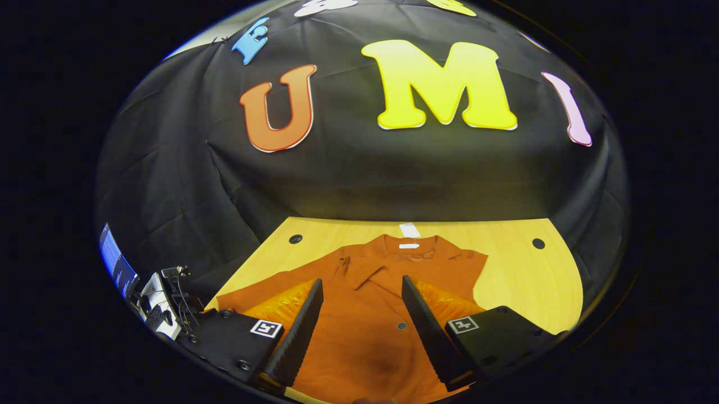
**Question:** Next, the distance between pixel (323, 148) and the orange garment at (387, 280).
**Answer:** 44.2 cm.

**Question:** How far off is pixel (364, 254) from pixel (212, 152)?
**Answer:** 77.5 cm.

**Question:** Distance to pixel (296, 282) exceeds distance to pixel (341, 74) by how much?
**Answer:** 9.6 cm.

